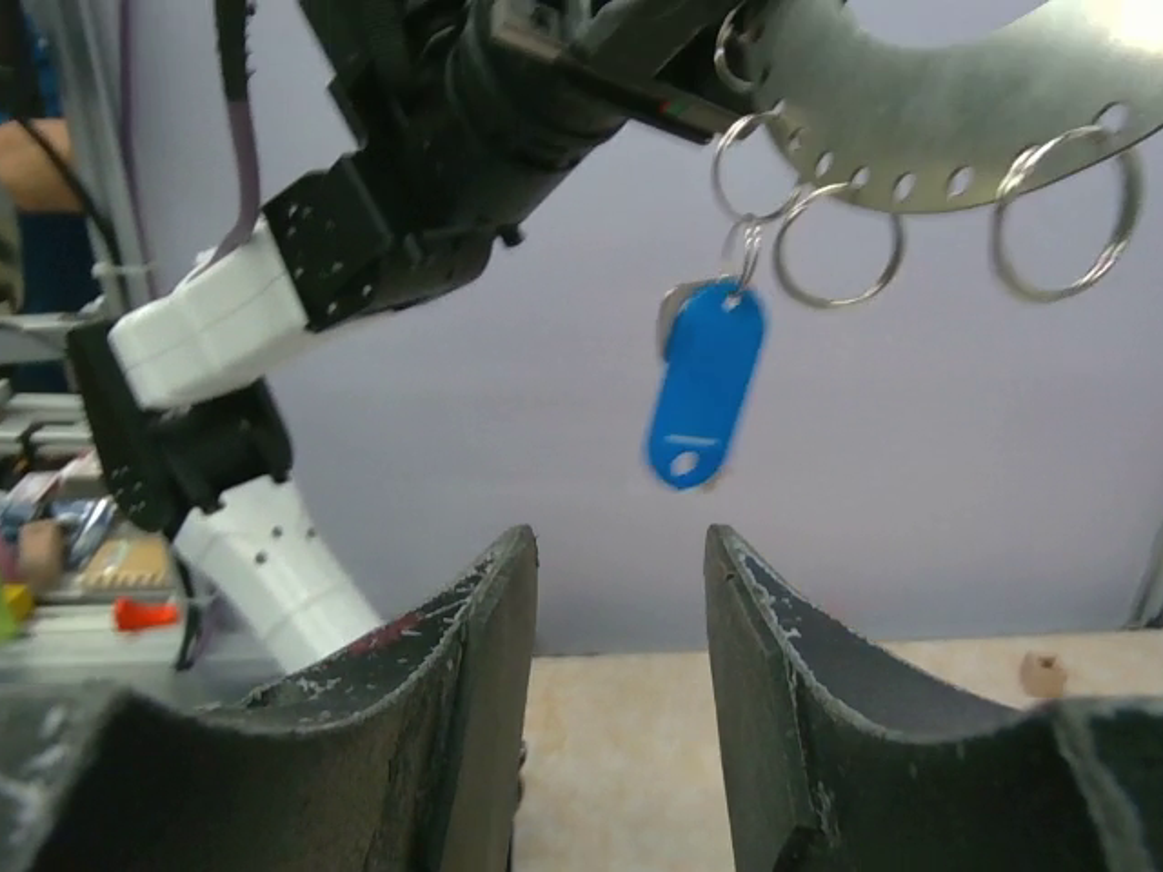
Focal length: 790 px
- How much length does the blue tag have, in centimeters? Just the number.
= 4.9
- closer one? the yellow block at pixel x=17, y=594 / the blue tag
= blue tag
